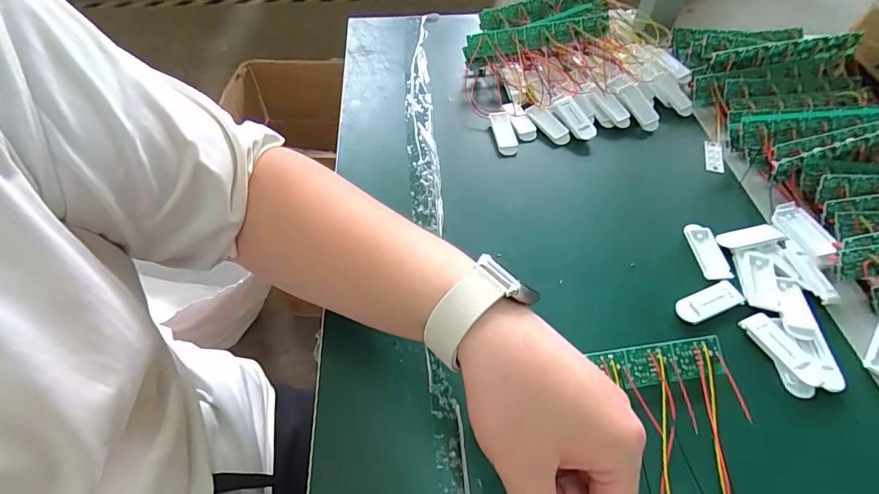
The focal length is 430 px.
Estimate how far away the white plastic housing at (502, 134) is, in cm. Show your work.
Endpoints: (497, 112), (511, 156)
Actual size ≈ 4.9 cm
Apparent size = √((511 − 497)² + (156 − 112)²) = 46 px
Distance from the camera = focal length × actual size ÷ apparent size = 430 × 4.9 ÷ 46 = 45.8 cm
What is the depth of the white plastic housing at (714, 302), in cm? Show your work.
Endpoints: (677, 315), (737, 289)
Actual size ≈ 5.1 cm
Apparent size = √((737 − 677)² + (315 − 289)²) = 65 px
Distance from the camera = focal length × actual size ÷ apparent size = 430 × 5.1 ÷ 65 = 33.7 cm
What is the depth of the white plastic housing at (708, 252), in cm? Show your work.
Endpoints: (694, 224), (721, 280)
Actual size ≈ 5.3 cm
Apparent size = √((721 − 694)² + (280 − 224)²) = 62 px
Distance from the camera = focal length × actual size ÷ apparent size = 430 × 5.3 ÷ 62 = 36.8 cm
